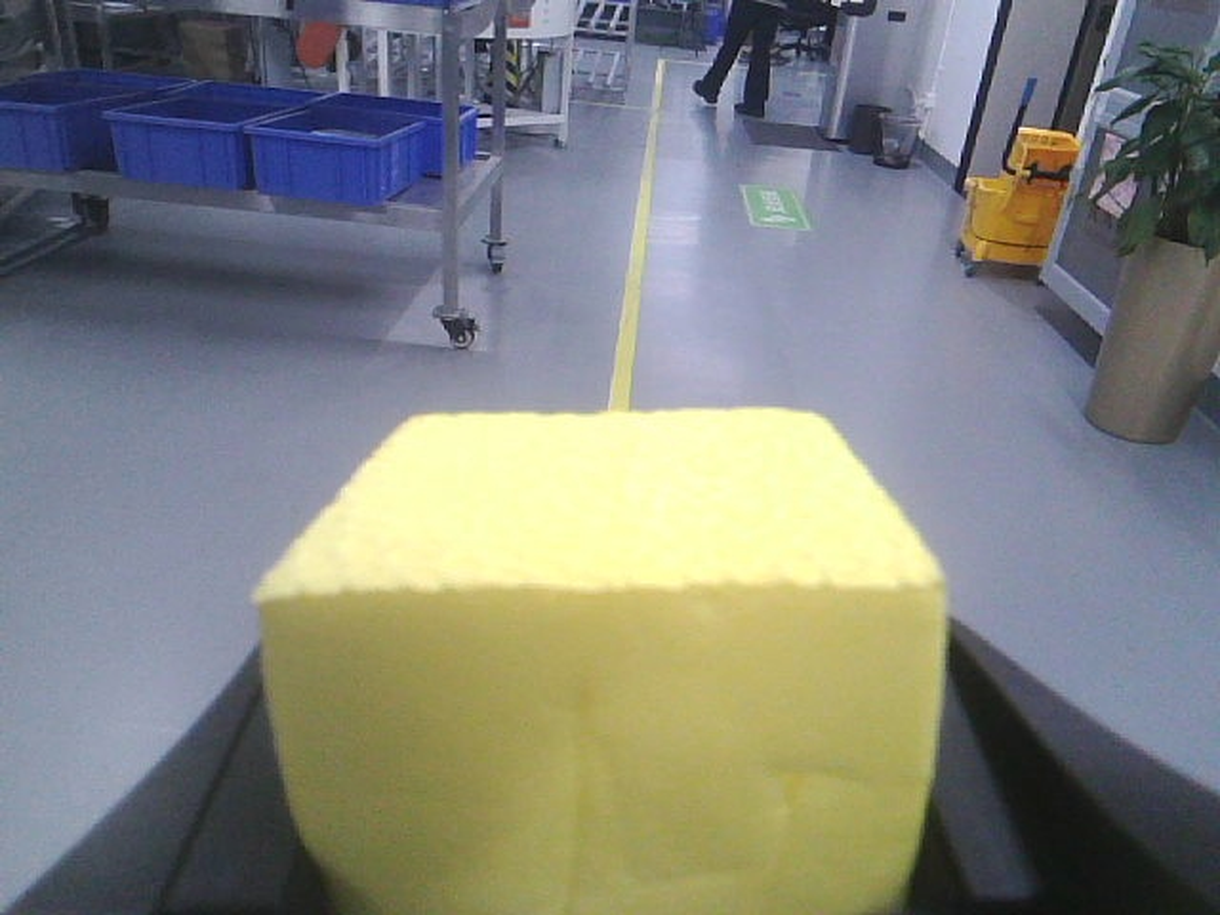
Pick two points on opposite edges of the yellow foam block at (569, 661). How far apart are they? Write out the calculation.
Physical size ≈ 5.6 cm
Edge pixels: (262, 661), (944, 661)
Apparent size = 944 - 262 = 682 px
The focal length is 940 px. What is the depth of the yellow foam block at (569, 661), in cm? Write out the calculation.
Depth = focal length * physical size / apparent size = 940 * 5.6 / 682 = 7.7 cm
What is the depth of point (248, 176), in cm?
244.9
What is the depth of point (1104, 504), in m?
2.14
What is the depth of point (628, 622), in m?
0.07
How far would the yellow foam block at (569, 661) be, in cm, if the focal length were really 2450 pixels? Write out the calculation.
Depth = focal length * physical size / apparent size = 2450 * 5.6 / 682 = 20.1 cm
